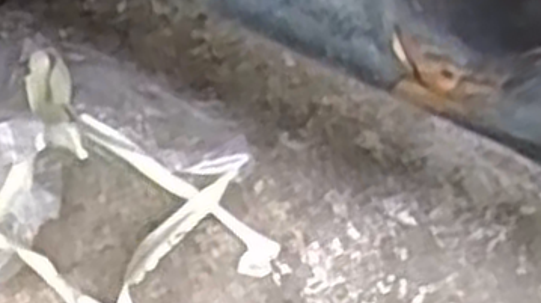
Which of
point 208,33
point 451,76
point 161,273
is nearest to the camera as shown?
point 451,76

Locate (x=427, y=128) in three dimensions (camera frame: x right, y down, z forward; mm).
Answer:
(105, -15, 778)

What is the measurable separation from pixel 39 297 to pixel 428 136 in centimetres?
27.8

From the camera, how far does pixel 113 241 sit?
727mm

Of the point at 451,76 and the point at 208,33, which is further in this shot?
the point at 208,33

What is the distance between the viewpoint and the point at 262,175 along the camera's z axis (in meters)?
0.756

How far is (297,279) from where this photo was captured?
71.9cm

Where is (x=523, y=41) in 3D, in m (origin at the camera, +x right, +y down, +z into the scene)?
(0.055, -0.024, 0.255)

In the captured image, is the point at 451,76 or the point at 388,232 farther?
the point at 388,232

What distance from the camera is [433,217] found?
29.50 inches

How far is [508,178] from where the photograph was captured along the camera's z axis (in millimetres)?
763

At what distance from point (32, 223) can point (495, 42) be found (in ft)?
1.605

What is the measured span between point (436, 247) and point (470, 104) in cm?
45.9

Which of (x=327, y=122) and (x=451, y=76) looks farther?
(x=327, y=122)

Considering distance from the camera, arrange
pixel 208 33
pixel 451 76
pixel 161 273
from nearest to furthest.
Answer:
pixel 451 76, pixel 161 273, pixel 208 33

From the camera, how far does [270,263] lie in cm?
72.1

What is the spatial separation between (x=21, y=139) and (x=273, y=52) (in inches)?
9.15

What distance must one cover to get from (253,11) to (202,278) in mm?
434

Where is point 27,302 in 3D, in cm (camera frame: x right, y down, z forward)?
(-14.9, 9.3, 69.8)

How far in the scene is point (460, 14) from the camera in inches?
9.91

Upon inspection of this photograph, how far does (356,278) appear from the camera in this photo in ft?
2.375

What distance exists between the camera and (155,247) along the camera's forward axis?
2.279 ft

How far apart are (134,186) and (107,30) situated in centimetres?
12.4
